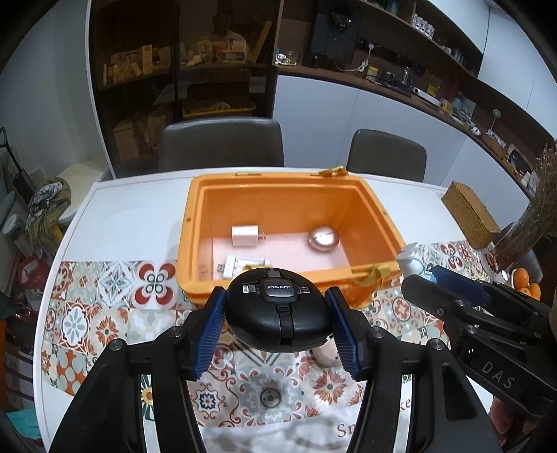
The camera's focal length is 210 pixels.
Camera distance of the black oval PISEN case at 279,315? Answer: 9.6 centimetres or so.
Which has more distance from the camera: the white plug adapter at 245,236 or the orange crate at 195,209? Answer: the white plug adapter
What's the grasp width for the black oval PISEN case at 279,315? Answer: That'd be about 5.5 centimetres.
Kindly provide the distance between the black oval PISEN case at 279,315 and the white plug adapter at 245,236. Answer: Estimated: 28.2 centimetres.
